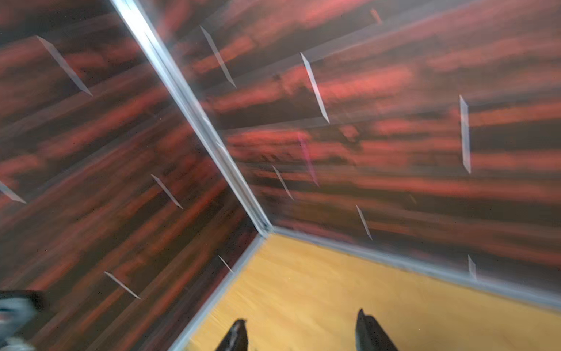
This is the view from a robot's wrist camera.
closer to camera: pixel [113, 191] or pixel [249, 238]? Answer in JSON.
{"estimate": "pixel [113, 191]"}

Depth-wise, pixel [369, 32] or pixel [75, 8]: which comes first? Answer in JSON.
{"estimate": "pixel [369, 32]"}

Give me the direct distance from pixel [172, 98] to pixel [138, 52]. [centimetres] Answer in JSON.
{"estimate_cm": 12.7}

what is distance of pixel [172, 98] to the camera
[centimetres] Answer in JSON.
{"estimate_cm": 76.7}

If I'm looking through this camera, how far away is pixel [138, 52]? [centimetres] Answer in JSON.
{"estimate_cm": 70.2}

